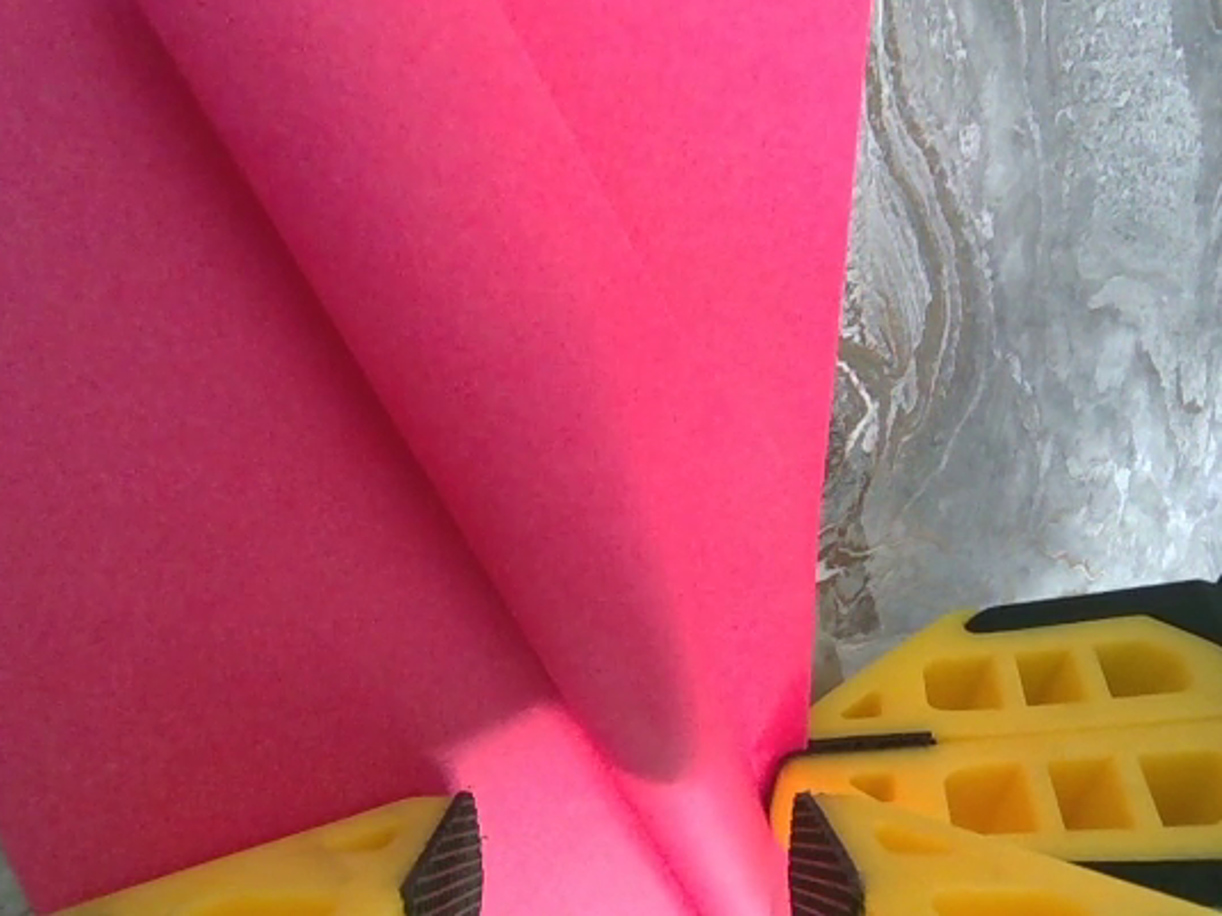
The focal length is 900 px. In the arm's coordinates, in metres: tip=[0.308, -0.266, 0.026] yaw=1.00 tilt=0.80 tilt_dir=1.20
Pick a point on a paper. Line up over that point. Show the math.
Paper: pixel (336, 414)
Where the gripper would land: (567, 800)
Gap right in the picture: about -0.023 m
Gap up in the picture: about 0.047 m
Picture right, in the arm's axes = (cos(yaw), sin(yaw)) = (cos(1.00), sin(1.00)) = (0.540, 0.841)
Picture up, in the arm's axes = (-sin(yaw), cos(yaw)) = (-0.841, 0.540)
Move = gap right * picture right + gap up * picture up = -0.023 * (0.540, 0.841) + 0.047 * (-0.841, 0.540) = (-0.052, 0.006) m
Target = tip + move = (0.308, -0.266) + (-0.052, 0.006) = (0.256, -0.260) m
Length of the move = sqrt((-0.052)^2 + 0.006^2) = 0.052 m
Lined up before the move (within 0.02 m)? 0.052 >= 0.02, so no
